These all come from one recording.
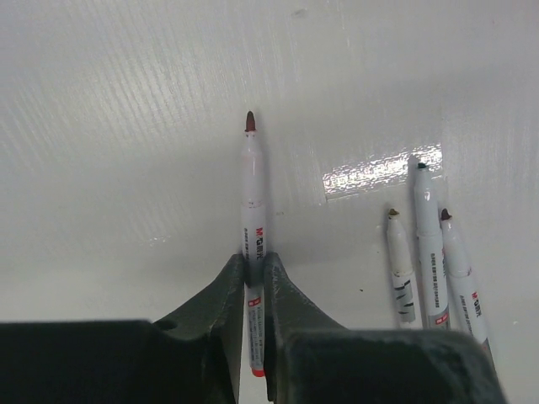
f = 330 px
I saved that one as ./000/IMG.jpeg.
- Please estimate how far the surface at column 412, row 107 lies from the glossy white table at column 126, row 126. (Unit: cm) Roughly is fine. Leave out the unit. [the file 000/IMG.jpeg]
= 11
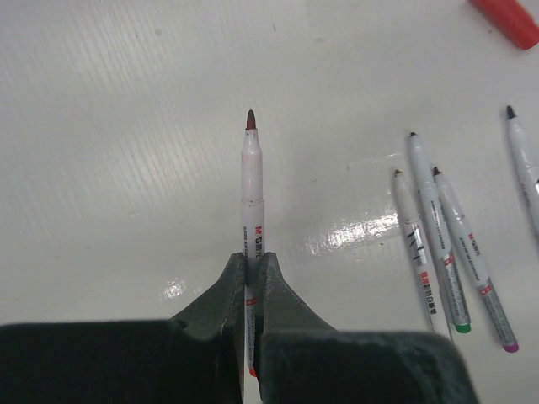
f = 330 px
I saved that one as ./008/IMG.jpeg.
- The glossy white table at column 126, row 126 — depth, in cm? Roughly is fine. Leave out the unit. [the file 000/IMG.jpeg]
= 12
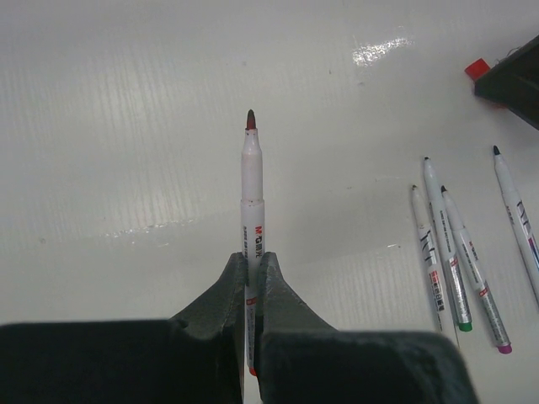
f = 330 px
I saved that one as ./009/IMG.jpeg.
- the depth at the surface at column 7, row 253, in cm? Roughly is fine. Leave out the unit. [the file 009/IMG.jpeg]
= 22
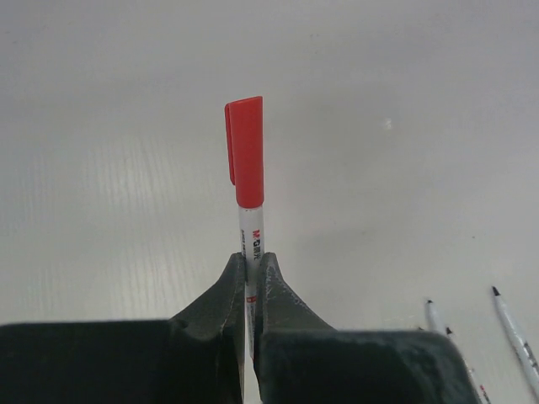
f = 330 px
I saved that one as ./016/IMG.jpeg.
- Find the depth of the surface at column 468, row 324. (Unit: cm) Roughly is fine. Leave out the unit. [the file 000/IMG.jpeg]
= 16
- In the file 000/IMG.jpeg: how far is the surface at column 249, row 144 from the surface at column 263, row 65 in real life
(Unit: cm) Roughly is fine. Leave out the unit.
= 3
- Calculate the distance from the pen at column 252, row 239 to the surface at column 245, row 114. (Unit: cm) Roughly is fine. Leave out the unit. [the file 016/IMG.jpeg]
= 5
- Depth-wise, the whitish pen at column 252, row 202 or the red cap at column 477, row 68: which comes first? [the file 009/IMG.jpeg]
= whitish pen
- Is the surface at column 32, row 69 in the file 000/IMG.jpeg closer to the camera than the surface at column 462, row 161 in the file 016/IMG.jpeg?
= Yes
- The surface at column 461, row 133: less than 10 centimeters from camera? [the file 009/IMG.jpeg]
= No
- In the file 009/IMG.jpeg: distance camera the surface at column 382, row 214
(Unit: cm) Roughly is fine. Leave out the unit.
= 24
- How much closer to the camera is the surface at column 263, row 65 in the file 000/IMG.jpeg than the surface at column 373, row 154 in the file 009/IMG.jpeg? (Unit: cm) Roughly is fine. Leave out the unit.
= 12
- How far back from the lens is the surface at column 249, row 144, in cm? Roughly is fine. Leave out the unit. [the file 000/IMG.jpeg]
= 12
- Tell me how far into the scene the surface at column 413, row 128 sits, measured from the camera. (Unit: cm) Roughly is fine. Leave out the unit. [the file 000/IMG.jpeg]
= 12
